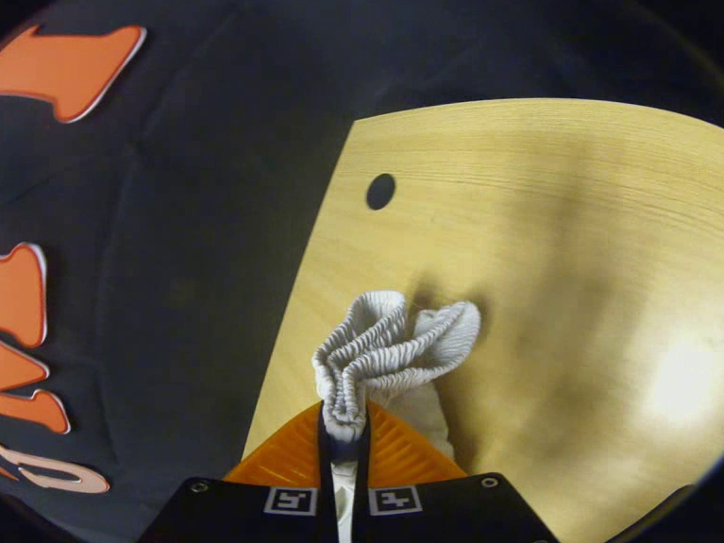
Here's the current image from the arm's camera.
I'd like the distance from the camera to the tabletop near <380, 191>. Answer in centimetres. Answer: about 40.5 cm
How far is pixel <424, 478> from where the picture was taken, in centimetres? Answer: about 7.1 cm
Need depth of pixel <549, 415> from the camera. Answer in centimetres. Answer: about 17.5 cm
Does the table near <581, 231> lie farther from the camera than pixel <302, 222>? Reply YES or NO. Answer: NO
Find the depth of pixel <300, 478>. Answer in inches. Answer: about 2.8 in
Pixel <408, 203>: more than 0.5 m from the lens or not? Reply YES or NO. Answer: NO
